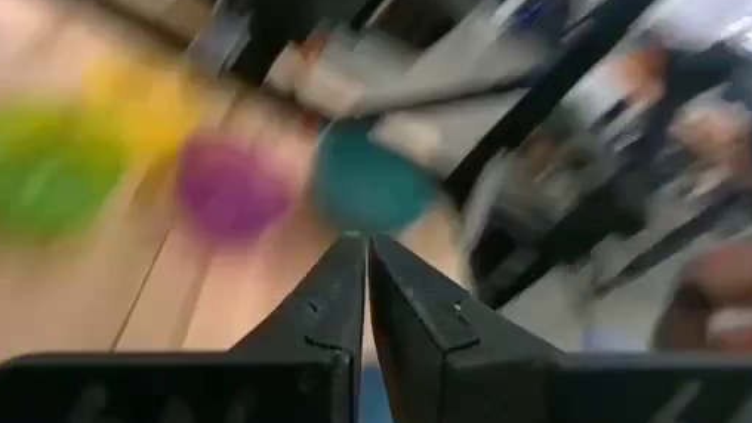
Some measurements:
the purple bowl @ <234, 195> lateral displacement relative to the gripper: left 0.103 meters
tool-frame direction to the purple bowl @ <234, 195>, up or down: down
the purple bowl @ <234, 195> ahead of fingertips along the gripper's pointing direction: 0.364 meters
